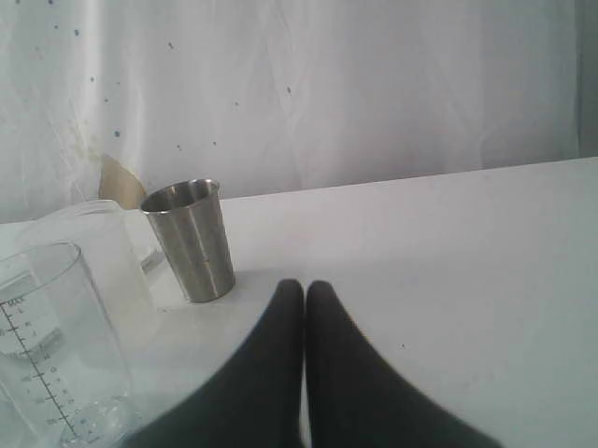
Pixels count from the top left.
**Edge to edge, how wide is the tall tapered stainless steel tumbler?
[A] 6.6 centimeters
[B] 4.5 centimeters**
A

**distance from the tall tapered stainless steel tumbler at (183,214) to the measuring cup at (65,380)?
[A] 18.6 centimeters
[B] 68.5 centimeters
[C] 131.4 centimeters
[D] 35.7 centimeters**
A

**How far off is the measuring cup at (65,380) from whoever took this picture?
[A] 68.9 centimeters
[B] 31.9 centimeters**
B

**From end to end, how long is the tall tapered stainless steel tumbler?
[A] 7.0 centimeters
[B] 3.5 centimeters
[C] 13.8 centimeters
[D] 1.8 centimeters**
C

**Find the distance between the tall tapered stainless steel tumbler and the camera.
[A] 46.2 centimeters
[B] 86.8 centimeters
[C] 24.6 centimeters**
A

